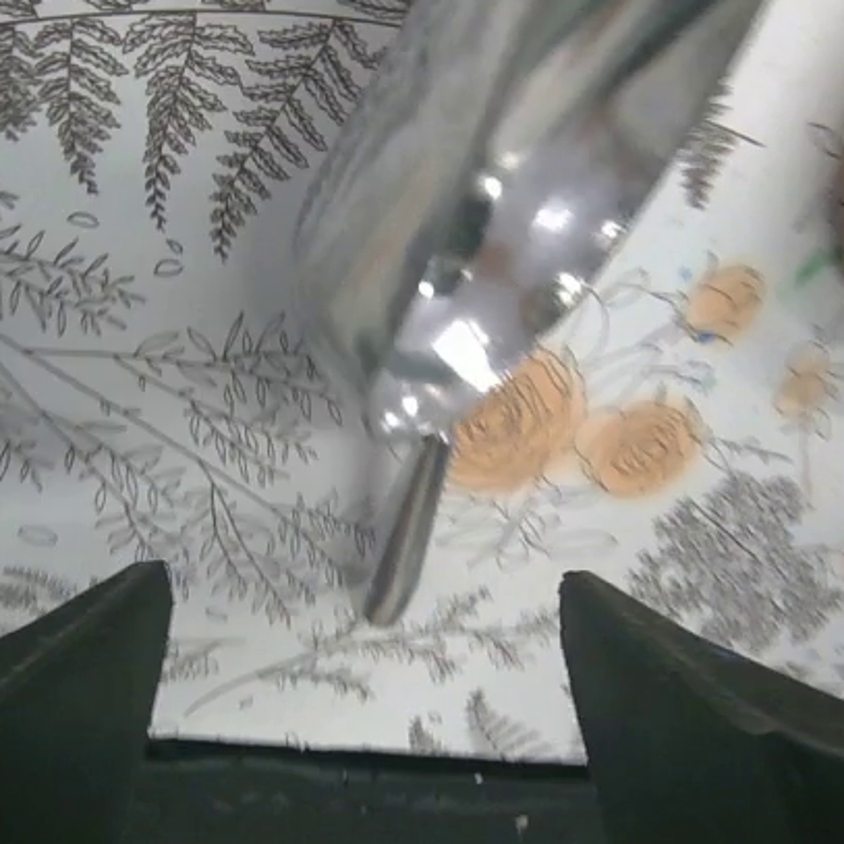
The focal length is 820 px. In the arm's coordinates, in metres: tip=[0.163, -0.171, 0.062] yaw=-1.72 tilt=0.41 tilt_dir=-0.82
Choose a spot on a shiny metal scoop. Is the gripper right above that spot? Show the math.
Shiny metal scoop: at (525, 110)
Going straight down, the gripper lands at: (313, 469)
Gap right in the picture: about 0.018 m
Gap up in the picture: about 0.082 m
Picture right, in the arm's axes = (cos(yaw), sin(yaw)) = (cos(-1.72), sin(-1.72)) = (-0.149, -0.989)
Picture up, in the arm's axes = (-sin(yaw), cos(yaw)) = (0.989, -0.149)
Move = gap right * picture right + gap up * picture up = 0.018 * (-0.149, -0.989) + 0.082 * (0.989, -0.149) = (0.078, -0.030) m
Goal = tip + move = (0.163, -0.171) + (0.078, -0.030) = (0.241, -0.201) m
Distance to move = sqrt(0.078^2 + (-0.030)^2) = 0.084 m
Lined up (within 0.02 m)? 0.084 >= 0.02, so no
